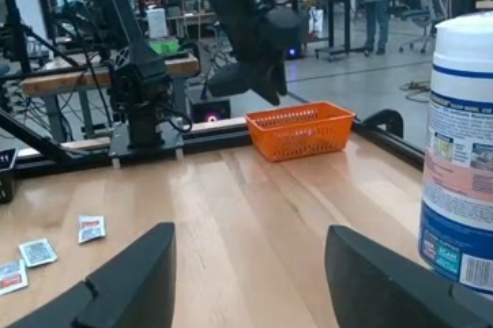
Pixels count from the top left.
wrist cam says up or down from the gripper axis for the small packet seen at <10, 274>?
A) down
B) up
A
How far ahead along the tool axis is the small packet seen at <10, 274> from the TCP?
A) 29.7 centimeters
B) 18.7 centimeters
A
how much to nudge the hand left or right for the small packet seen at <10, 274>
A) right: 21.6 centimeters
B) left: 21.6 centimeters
B
